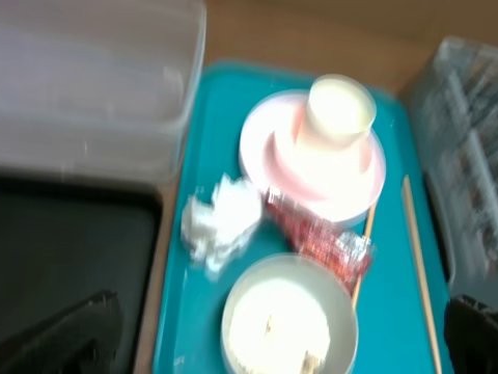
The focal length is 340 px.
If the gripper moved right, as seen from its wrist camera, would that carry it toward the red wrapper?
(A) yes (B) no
A
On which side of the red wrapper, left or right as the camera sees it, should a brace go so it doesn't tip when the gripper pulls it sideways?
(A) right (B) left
B
